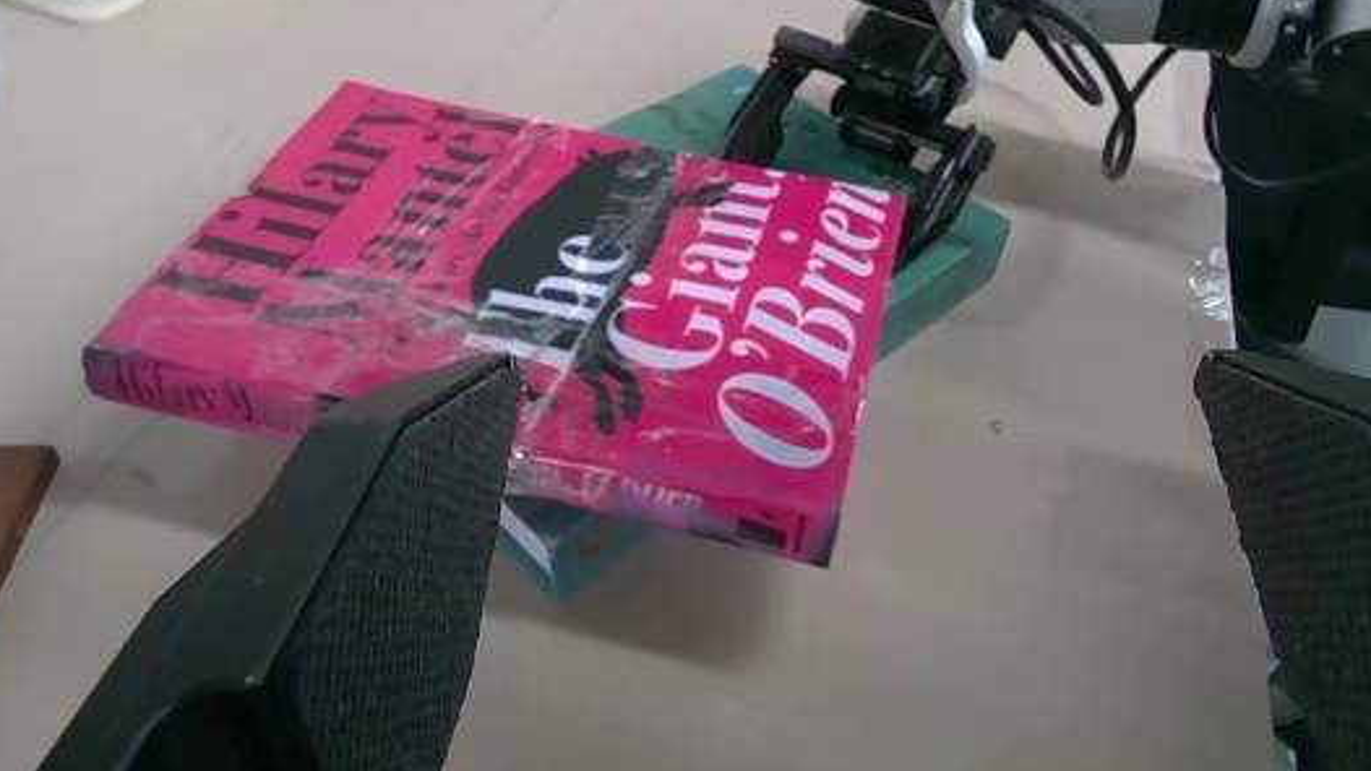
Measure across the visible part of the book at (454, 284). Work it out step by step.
Physical size ≈ 21.1 cm
Edge pixels: (205, 227), (865, 380)
Size in pixels = √((865 - 205)² + (380 - 227)²) = 678 px
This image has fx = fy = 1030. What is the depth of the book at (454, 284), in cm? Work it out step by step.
Depth = focal length · physical size / size in pixels = 1030 · 21.1 / 678 = 32.1 cm
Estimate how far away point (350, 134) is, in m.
0.358
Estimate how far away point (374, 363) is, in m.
0.283
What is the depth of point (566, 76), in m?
0.538
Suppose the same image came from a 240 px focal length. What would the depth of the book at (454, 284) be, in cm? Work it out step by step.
Depth = focal length · physical size / size in pixels = 240 · 21.1 / 678 = 7.5 cm
